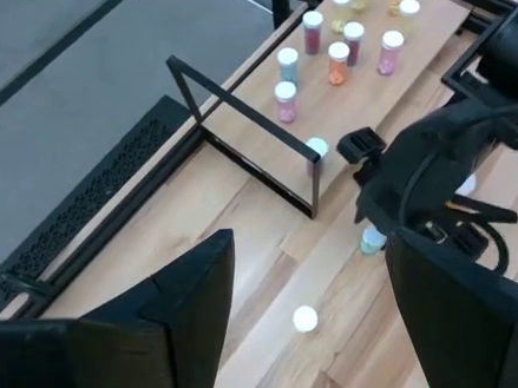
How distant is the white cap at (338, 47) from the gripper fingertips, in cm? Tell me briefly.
Around 43.5 cm to the white cap at (338, 47).
